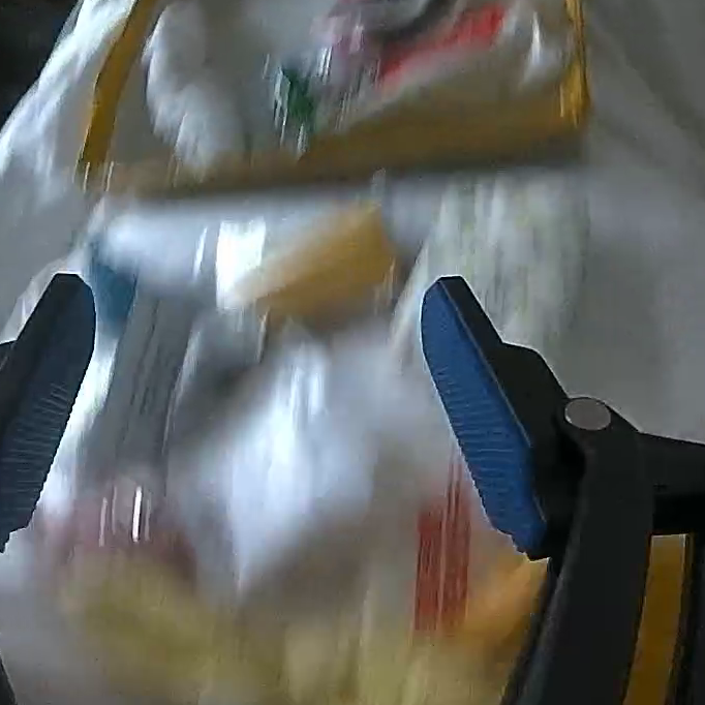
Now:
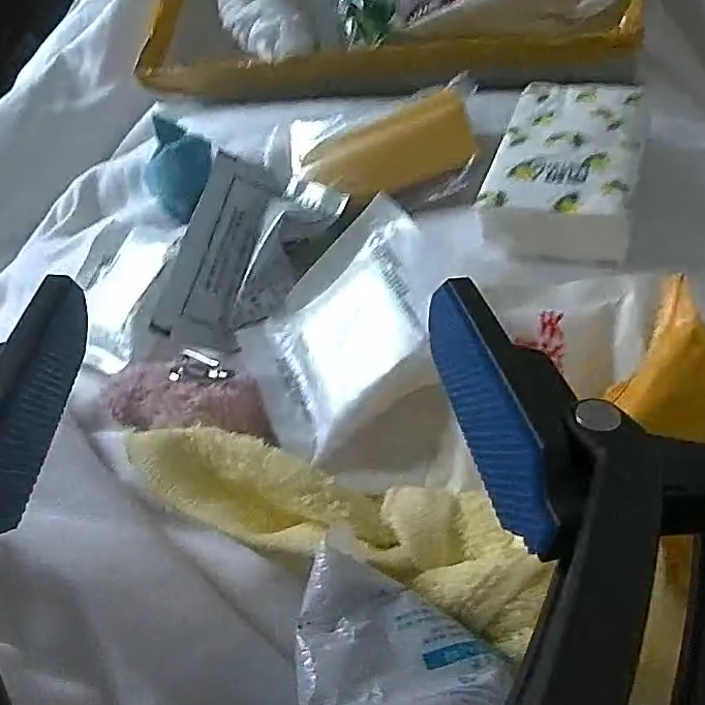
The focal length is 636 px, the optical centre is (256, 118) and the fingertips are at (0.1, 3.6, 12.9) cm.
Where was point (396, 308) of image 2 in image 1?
[306, 452]
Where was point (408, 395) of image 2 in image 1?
[322, 535]
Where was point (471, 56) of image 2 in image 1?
[401, 146]
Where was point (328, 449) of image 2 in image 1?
[247, 589]
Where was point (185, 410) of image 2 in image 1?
[116, 545]
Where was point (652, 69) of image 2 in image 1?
[608, 136]
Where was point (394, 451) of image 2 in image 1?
[307, 592]
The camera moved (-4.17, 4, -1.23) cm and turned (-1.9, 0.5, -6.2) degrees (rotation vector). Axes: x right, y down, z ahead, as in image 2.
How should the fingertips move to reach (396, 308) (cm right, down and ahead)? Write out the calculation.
Match in image 1: (306, 452)
Lens distortion: large, but it mostly cancels out here
With the camera's turn undone = (306, 452) rotated by (1.9, -0.5, 6.2) degrees = (265, 429)
Shift in x = 265 - 396 = -131 px
Pixels from centre = 265 - 256 = 9 px
Depth = (focal length * move right - pixels from centre * move ahead) / shift = (636 * (-4.17) - 9 * (-1.23)) / (-131) = (-2652.12 - (-11.07)) / (-131) = -2641.05 / (-131) = 20.2 cm
Right of the camera ≈ 4.7 cm
Down from the camera ≈ 6.3 cm
Offset = (right, down, depth) - fingertips = (4.7, 6.3, 20.2) - (0.1, 3.6, 12.9) = (4.6, 2.7, 7.3) cm
Is that point where the fingertips would close? no
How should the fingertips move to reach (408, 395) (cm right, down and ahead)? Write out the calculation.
Match in image 1: (322, 535)
Lens distortion: large, but it mostly cancels out here
With the camera's turn undone = (322, 535) rotated by (1.9, -0.5, 6.2) degrees = (272, 510)
Shift in x = 272 - 408 = -136 px
Pixels from centre = 272 - 256 = 16 px
Depth = (focal length * move right - pixels from centre * move ahead) / shift = (636 * (-4.17) - 16 * (-1.23)) / (-136) = (-2652.12 - (-19.68)) / (-136) = -2632.44 / (-136) = 19.4 cm
Right of the camera ≈ 5.1 cm
Down from the camera ≈ 9.2 cm
Offset = (right, down, depth) - fingertips = (5.1, 9.2, 19.4) - (0.1, 3.6, 12.9) = (5.0, 5.6, 6.5) cm
Is that point where the fingertips would close? no
